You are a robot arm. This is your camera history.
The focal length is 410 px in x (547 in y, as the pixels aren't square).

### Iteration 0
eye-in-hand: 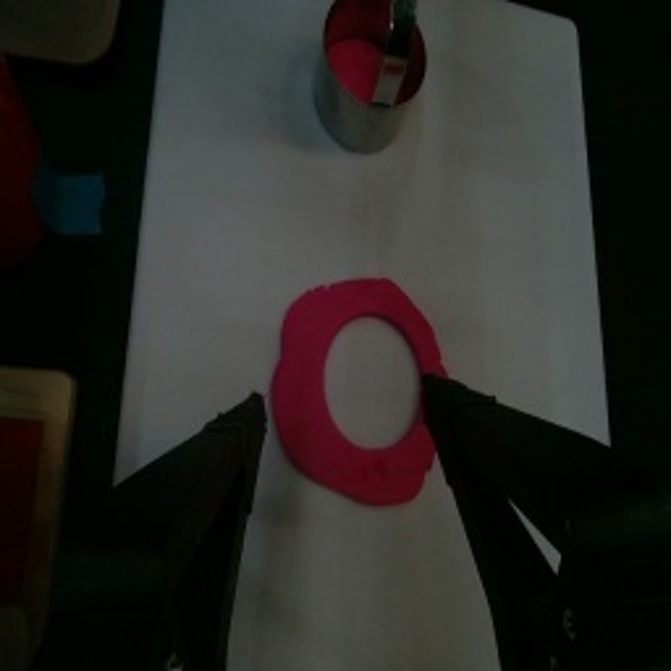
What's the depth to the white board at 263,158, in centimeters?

25.2 cm

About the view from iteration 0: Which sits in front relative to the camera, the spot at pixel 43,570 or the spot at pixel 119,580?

The spot at pixel 119,580


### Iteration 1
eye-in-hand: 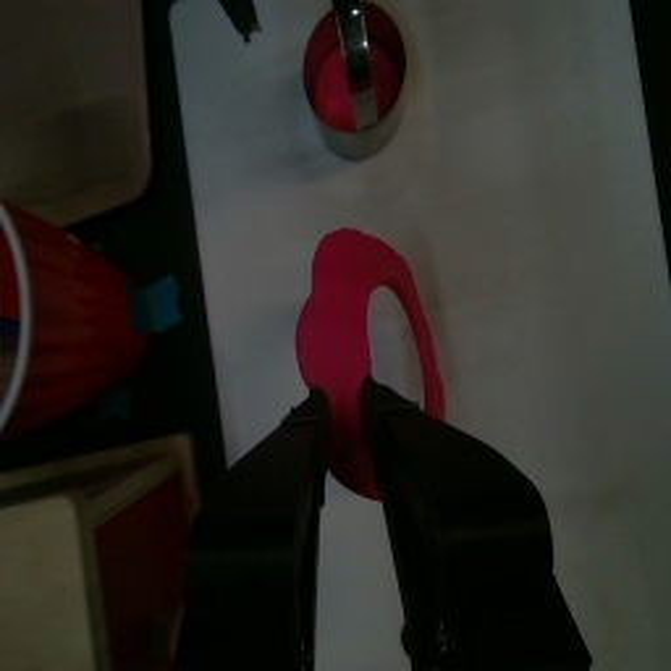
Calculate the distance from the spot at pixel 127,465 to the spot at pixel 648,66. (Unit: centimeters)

39.4 cm

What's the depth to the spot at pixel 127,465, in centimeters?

27.7 cm

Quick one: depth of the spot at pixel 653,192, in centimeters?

25.7 cm

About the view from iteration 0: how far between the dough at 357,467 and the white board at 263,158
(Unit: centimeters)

15.1 cm


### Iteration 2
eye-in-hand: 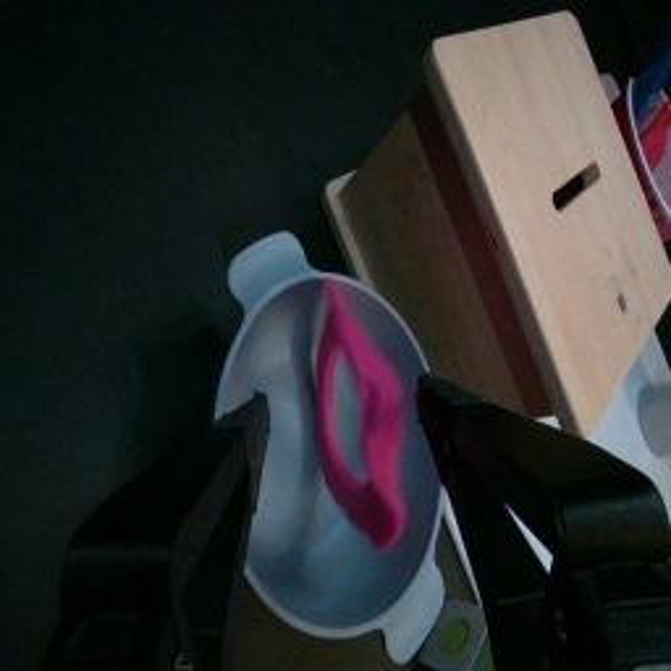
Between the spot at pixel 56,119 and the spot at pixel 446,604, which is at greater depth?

The spot at pixel 446,604

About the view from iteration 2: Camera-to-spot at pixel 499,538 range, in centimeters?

10.9 cm

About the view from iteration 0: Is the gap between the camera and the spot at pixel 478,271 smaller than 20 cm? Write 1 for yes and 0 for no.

0

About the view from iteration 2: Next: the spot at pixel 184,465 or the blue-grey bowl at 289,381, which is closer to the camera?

The spot at pixel 184,465

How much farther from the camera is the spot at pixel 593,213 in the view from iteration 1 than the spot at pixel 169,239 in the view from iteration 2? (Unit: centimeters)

3.9 cm

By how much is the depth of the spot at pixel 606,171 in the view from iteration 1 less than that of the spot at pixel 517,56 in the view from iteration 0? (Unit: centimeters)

5.1 cm

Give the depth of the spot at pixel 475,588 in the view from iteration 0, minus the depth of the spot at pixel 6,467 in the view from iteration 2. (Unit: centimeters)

6.4 cm

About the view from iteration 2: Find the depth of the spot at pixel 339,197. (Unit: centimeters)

27.3 cm

